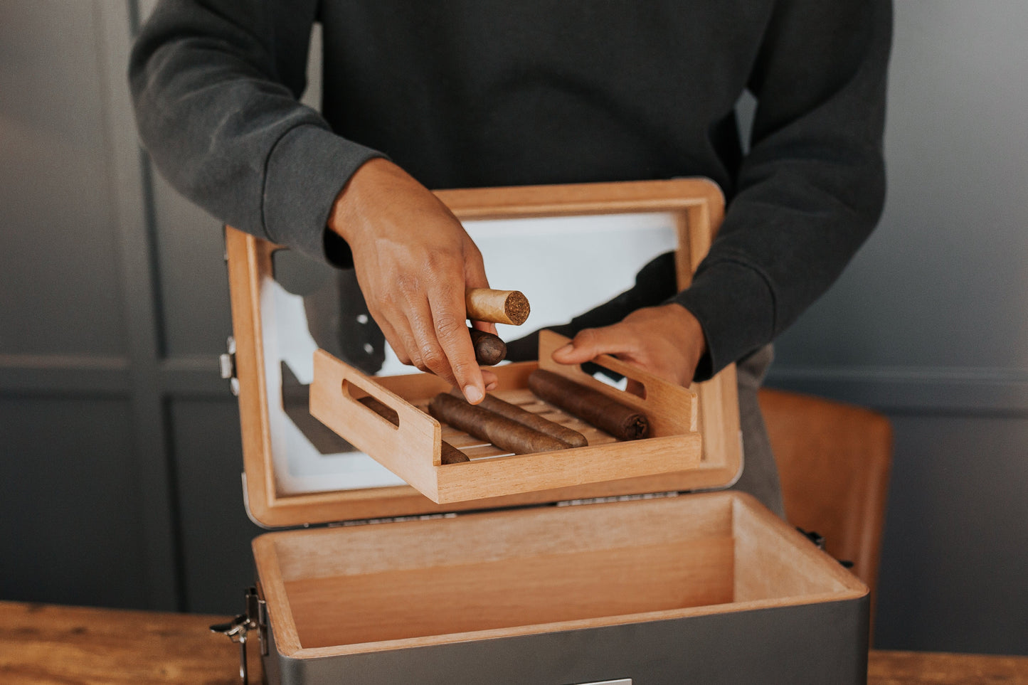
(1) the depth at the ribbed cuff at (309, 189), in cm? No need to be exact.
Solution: Around 83 cm.
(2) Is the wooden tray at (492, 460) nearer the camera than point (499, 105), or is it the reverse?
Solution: That's the wooden tray at (492, 460).
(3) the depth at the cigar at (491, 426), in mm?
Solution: Looks like 826 mm.
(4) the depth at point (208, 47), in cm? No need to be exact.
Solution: Approximately 95 cm.
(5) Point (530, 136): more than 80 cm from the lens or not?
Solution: yes
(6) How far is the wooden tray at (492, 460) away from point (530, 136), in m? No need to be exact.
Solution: It comes to 0.39 m.
